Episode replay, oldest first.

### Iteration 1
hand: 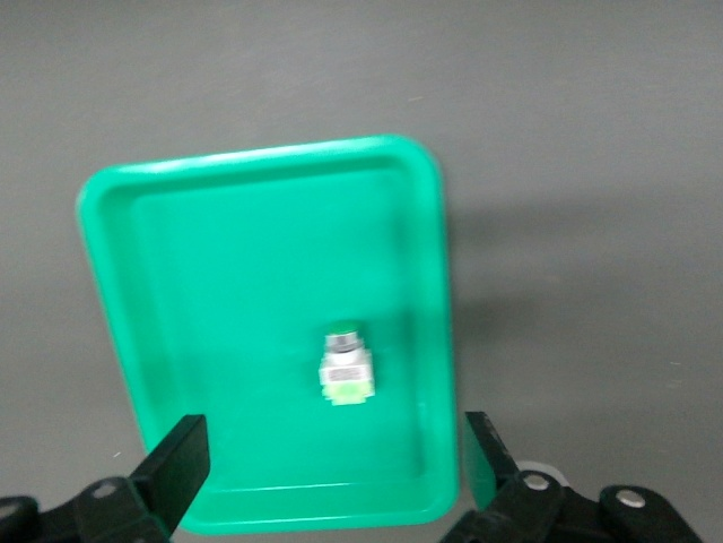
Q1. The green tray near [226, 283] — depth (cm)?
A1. roughly 35.7 centimeters

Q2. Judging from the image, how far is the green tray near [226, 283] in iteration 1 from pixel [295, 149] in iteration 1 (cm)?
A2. roughly 12.6 centimeters


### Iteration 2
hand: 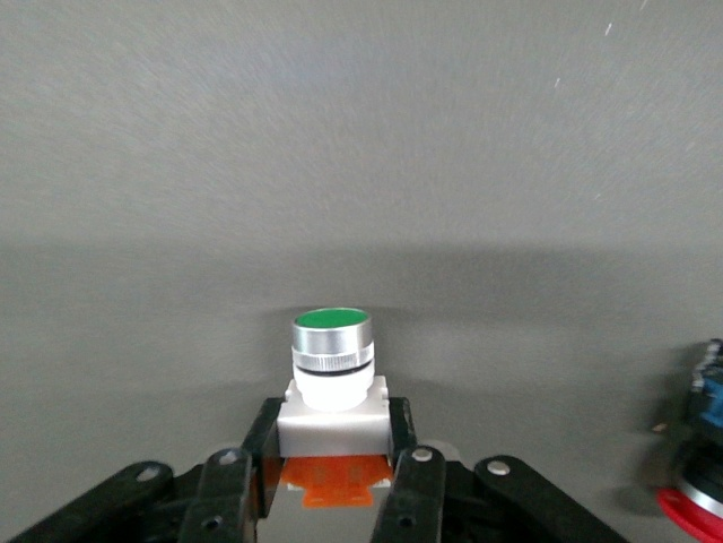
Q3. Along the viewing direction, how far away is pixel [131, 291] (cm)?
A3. roughly 17.2 centimeters

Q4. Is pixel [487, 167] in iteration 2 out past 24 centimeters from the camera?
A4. no

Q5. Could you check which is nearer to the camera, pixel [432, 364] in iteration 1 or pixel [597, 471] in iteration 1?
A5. pixel [432, 364] in iteration 1

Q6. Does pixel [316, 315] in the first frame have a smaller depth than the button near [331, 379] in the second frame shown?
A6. no

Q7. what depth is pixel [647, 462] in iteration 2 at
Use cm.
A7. roughly 19.3 centimeters

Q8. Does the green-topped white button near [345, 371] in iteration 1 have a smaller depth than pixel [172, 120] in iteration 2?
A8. no

